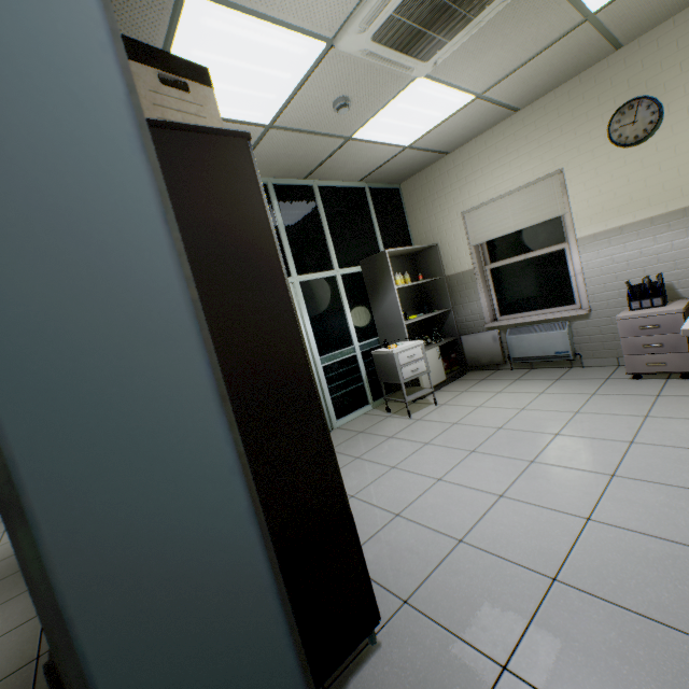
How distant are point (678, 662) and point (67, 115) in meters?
2.13

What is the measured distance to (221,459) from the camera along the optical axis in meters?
0.43

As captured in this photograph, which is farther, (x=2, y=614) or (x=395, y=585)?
(x=2, y=614)

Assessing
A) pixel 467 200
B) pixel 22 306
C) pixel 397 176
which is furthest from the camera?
pixel 397 176

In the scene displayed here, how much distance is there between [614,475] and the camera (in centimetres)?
222

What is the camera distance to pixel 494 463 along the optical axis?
273 cm

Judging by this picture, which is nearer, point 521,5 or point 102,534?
point 102,534

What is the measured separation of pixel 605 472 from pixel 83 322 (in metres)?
2.90

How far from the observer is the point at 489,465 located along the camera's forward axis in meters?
2.72

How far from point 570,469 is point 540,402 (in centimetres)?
141

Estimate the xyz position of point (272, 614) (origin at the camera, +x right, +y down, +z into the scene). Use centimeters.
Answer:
(-10, 36, 46)

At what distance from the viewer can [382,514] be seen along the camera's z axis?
8.05 ft

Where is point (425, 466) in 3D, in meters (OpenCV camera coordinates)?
(0.70, 1.05, 2.96)

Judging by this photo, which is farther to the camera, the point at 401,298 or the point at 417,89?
the point at 401,298

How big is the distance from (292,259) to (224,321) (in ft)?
10.9

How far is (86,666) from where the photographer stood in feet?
1.11

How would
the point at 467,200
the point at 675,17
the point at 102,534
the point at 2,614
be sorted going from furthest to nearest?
1. the point at 467,200
2. the point at 675,17
3. the point at 2,614
4. the point at 102,534

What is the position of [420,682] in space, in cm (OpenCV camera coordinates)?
(29, 130, 133)

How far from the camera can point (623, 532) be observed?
5.81 feet

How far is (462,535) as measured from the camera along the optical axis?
2.04 meters

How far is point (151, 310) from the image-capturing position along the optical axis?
40 centimetres

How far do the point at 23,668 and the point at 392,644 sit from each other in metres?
2.09

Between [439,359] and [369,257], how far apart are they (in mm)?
1798
